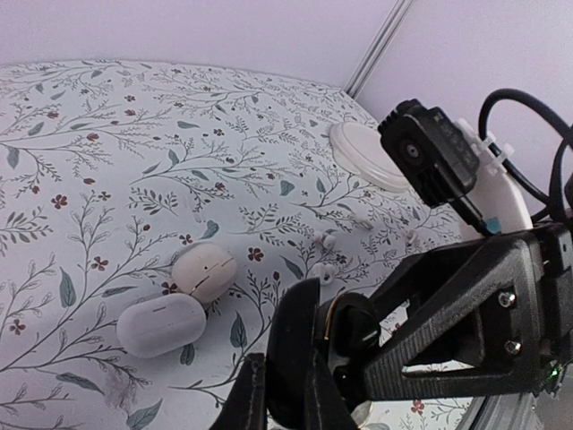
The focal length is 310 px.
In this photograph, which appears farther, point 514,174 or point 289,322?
point 514,174

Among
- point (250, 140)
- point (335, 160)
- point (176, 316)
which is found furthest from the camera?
point (335, 160)

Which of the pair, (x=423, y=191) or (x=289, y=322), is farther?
(x=423, y=191)

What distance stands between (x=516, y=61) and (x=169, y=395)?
0.815m

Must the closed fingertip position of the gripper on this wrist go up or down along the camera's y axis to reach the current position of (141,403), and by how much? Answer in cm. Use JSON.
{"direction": "down", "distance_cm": 7.7}

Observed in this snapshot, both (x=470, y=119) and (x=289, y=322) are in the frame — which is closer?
(x=289, y=322)

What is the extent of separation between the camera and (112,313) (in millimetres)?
195

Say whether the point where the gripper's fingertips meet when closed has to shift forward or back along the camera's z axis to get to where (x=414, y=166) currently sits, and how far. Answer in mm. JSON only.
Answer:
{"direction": "forward", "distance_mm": 49}

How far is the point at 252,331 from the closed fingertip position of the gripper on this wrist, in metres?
0.152

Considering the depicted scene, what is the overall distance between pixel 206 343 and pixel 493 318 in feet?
0.633

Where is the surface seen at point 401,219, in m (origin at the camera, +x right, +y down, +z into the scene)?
(0.187, 0.012, 0.462)

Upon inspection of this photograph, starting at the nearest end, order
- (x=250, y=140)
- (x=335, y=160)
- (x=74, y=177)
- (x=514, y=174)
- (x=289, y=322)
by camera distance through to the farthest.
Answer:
(x=289, y=322), (x=514, y=174), (x=74, y=177), (x=250, y=140), (x=335, y=160)

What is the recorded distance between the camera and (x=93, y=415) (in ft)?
0.461

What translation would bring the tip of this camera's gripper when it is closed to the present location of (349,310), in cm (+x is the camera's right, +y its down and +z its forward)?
(2.3, -1.6, 1.0)

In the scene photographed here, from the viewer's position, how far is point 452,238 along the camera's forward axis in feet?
1.642

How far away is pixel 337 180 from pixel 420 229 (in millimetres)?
163

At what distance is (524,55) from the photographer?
1.540 ft

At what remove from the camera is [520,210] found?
12.1 cm

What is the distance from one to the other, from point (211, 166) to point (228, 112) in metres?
0.145

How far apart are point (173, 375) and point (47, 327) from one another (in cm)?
9.9

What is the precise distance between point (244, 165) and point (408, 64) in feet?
1.969

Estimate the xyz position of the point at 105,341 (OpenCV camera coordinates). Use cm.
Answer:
(-12.7, 9.3, 17.8)

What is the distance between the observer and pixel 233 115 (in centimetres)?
45.9

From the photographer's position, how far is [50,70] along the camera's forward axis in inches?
13.61

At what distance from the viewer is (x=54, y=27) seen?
32.8 centimetres

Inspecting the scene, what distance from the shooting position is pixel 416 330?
0.095 meters

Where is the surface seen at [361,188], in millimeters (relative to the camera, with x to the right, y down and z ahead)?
(121, -36, 468)
